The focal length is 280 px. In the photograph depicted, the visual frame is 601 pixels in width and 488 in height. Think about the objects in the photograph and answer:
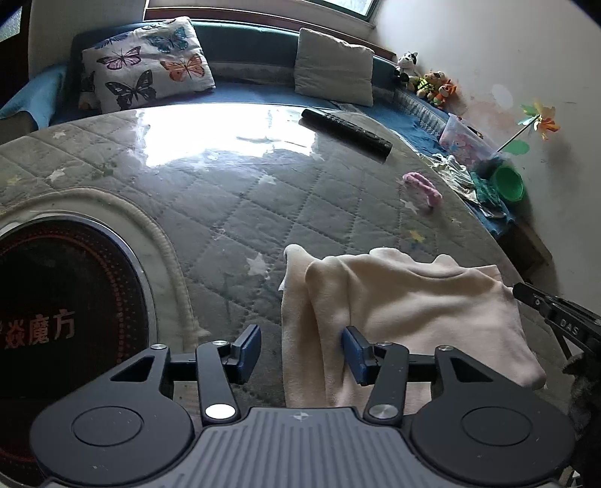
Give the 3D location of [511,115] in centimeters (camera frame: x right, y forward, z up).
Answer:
(141.0, 128.7, 101.3)

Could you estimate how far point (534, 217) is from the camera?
134.1 centimetres

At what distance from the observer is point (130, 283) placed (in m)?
0.18

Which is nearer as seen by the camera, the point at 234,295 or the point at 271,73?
the point at 234,295

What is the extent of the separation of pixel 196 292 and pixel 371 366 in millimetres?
138

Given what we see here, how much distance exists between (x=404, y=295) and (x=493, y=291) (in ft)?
0.45

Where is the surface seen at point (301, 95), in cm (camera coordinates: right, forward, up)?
(-0.9, 151.2, 105.3)

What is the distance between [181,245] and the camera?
0.21 meters

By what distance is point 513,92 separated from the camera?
3.951ft

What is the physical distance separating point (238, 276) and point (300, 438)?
0.17 metres

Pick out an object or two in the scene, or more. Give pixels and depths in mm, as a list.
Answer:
- cream garment [405,300]: 212 mm

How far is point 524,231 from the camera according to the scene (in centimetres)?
129.4

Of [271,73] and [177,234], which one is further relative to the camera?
[271,73]

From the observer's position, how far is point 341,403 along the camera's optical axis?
150mm

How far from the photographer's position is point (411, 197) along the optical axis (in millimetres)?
373

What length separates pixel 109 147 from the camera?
0.852 feet

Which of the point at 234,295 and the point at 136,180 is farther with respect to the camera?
the point at 136,180

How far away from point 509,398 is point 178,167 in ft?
1.05
